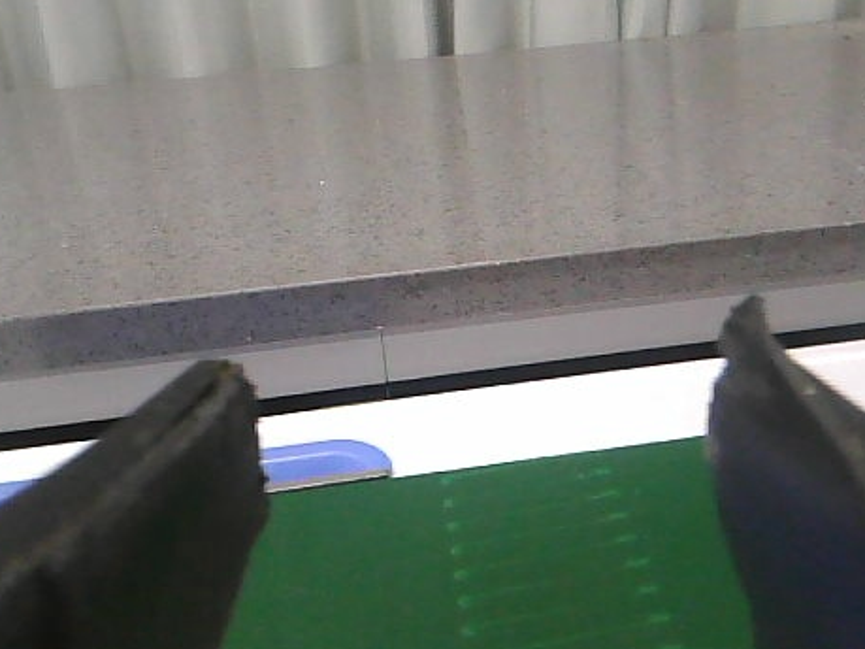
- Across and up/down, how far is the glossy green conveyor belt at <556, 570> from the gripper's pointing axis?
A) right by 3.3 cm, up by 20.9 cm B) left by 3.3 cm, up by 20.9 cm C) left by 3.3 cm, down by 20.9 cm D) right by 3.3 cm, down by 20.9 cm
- D
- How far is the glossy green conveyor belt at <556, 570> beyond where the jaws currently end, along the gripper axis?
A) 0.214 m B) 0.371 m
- A
